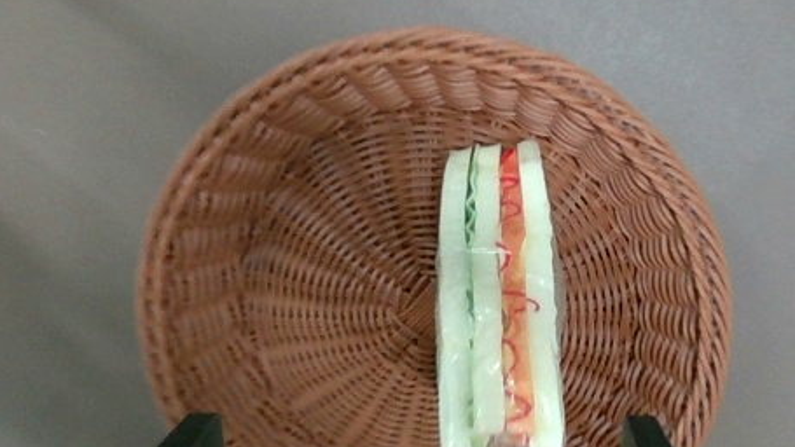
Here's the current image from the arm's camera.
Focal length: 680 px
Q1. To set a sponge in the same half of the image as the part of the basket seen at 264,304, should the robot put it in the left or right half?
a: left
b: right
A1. a

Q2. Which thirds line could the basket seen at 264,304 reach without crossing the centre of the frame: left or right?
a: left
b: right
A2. a

